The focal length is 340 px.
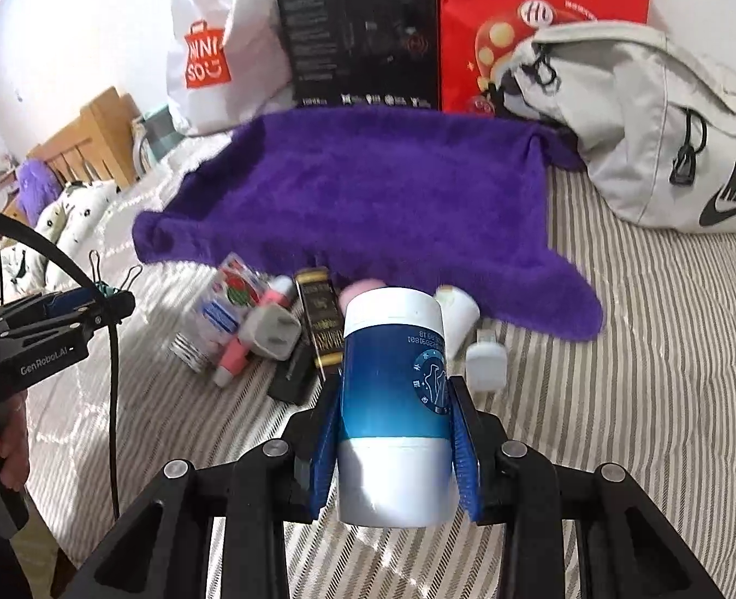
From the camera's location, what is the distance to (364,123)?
334mm

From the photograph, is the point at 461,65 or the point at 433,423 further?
the point at 461,65

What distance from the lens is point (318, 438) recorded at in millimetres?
84

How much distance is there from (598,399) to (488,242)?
0.135 meters

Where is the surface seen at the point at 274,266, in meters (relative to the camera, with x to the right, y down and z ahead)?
(-0.069, -0.024, 0.241)

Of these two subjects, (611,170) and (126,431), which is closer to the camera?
(126,431)

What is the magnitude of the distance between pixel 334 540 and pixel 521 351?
15.2 centimetres

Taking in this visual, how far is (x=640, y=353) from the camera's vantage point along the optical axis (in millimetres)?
167

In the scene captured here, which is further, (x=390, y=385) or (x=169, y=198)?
(x=169, y=198)

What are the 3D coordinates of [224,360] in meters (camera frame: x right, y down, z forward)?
(-0.094, 0.039, 0.203)

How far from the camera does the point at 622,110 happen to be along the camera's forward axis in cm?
17.8

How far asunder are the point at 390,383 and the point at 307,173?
281 mm

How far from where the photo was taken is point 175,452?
0.176 meters

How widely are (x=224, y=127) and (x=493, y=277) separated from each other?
1.549ft

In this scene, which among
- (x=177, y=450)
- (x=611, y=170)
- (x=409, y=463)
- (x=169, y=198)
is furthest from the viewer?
(x=169, y=198)

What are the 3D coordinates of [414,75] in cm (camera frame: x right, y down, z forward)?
(5.2, -27.6, 34.4)

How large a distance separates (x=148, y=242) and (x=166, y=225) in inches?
1.31

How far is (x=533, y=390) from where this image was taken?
0.171 meters

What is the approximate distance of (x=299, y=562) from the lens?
0.132 metres

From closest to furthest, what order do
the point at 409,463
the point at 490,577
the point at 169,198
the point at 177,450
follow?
1. the point at 409,463
2. the point at 490,577
3. the point at 177,450
4. the point at 169,198

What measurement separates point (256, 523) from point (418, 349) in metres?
0.068

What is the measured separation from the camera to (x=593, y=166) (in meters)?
0.244

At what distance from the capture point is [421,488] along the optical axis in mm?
84
